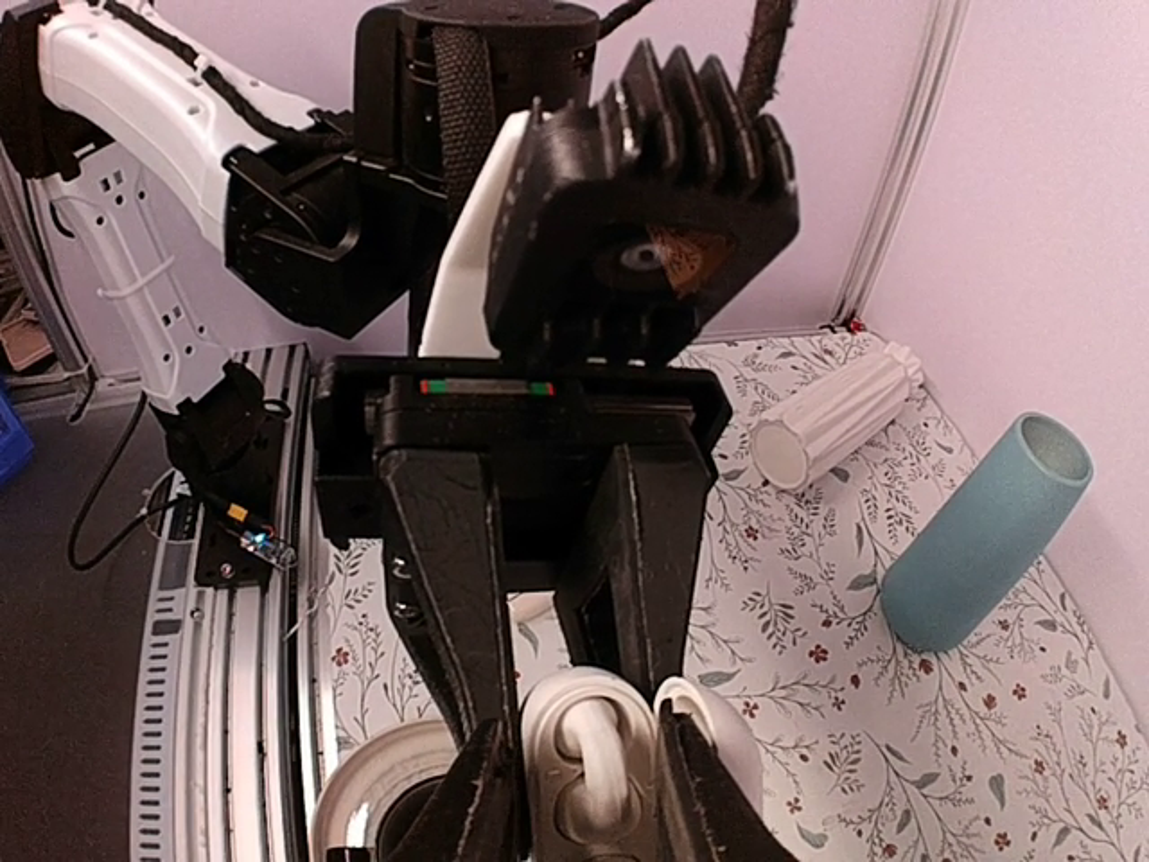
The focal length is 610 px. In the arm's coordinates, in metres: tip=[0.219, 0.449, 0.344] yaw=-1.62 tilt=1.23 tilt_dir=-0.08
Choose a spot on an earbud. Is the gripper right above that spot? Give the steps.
Earbud: pixel (602, 764)
Going straight down, the gripper lands at: (585, 740)
Error right in the picture ≈ 0.002 m
Error up in the picture ≈ -0.004 m
Picture right, in the arm's axes = (cos(yaw), sin(yaw)) = (cos(-1.62), sin(-1.62)) = (-0.049, -0.999)
Picture up, in the arm's axes = (-sin(yaw), cos(yaw)) = (0.999, -0.049)
Move = error right × picture right + error up × picture up = 0.002 × (-0.049, -0.999) + (-0.004) × (0.999, -0.049) = (-0.004, -0.002) m
Goal = tip + move = (0.219, 0.449) + (-0.004, -0.002) = (0.215, 0.447) m
Distance to move = √((-0.004)² + (-0.002)²) = 0.004 m
Lined up (within 0.02 m)? 0.004 < 0.02, so yes
